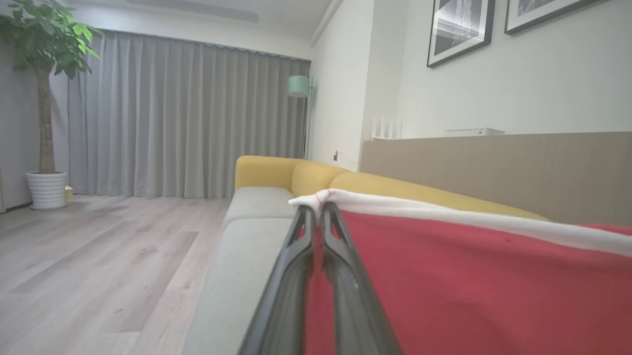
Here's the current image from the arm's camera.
distant one of pixel x=86, y=261, pixel x=60, y=298 ... pixel x=86, y=261
nearest to cam (pixel x=408, y=38|pixel x=241, y=89) ... pixel x=408, y=38
pixel x=266, y=110 z distance from camera ... 3.5 meters
range to pixel x=336, y=32 ... 2.5 meters
camera range to pixel x=54, y=269 ... 1.3 meters
estimated 3D distance, pixel x=60, y=298 to pixel x=86, y=261 ... 0.4 meters
